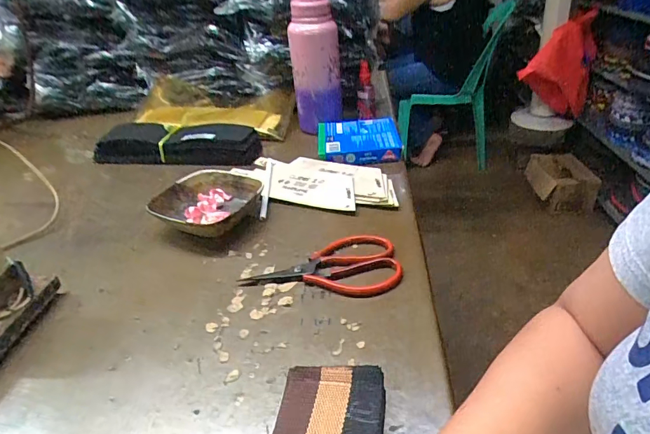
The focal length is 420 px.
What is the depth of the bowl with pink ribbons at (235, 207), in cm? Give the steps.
Edge pixels: (162, 190), (253, 213)
True size ≈ 12.7 cm
Apparent size = √((253 − 162)² + (213 − 190)²) = 94 px
Depth = focal length × true size / apparent size = 420 × 12.7 / 94 = 56.7 cm
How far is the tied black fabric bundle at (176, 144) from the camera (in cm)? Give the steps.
Edge pixels: (96, 143), (262, 147)
True size ≈ 29.9 cm
Apparent size = √((262 − 96)² + (147 − 143)²) = 166 px
Depth = focal length × true size / apparent size = 420 × 29.9 / 166 = 75.7 cm
